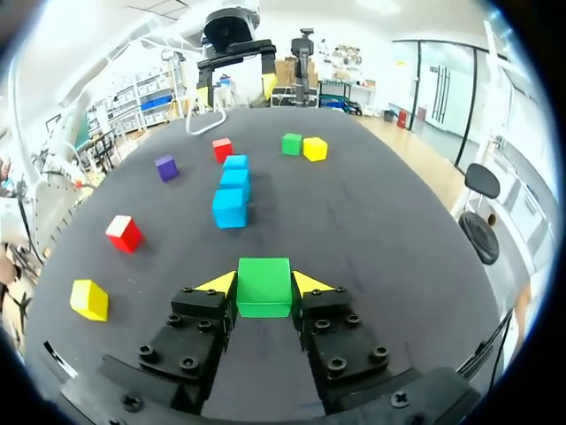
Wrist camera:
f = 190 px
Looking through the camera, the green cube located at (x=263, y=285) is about 0.09 m away.
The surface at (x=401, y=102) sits 3.20 m from the camera.
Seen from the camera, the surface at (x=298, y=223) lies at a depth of 0.20 m.
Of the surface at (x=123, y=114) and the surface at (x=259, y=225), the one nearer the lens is the surface at (x=259, y=225).
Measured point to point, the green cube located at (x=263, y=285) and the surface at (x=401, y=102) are 5.15 m apart.
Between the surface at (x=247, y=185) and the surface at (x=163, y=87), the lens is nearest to the surface at (x=247, y=185).
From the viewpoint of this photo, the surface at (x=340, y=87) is 3.42 m away.
